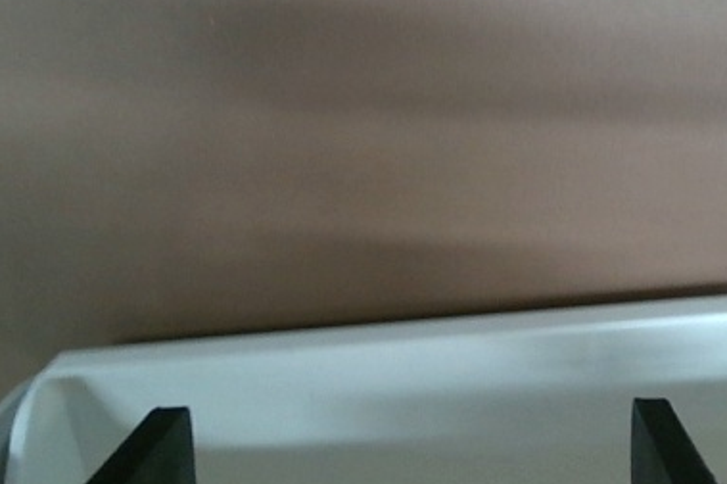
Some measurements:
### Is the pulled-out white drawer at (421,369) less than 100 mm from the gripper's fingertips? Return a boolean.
true

